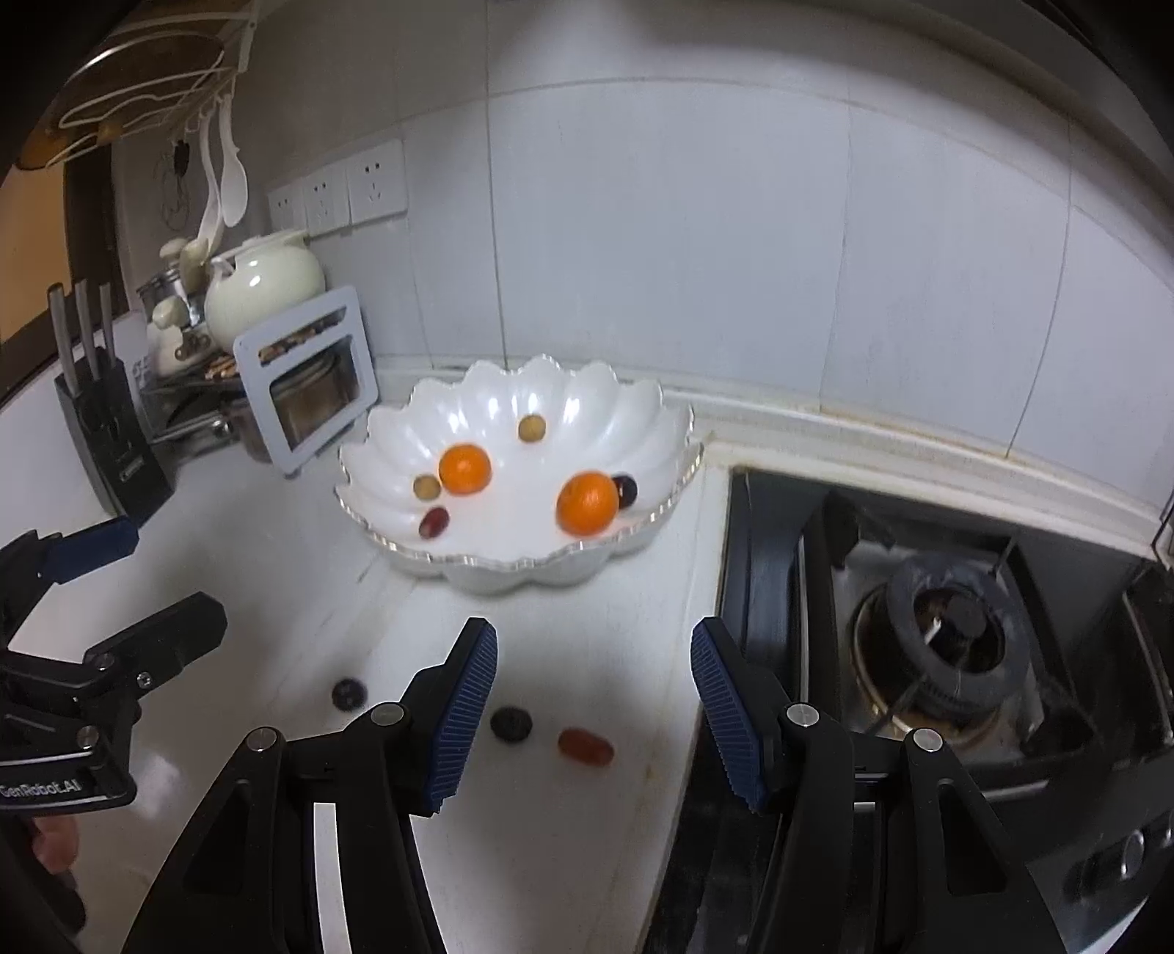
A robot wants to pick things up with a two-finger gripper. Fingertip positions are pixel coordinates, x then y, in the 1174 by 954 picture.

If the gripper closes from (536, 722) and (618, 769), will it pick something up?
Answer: No

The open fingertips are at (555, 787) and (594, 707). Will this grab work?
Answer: Yes

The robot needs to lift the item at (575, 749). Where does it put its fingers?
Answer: [[569, 778], [602, 722]]

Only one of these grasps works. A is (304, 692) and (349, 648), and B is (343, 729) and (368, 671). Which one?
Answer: B

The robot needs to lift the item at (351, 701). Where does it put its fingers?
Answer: [[326, 721], [375, 675]]

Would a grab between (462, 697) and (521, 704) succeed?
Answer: No

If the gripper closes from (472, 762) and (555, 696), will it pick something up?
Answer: Yes

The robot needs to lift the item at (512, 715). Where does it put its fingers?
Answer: [[508, 760], [516, 698]]

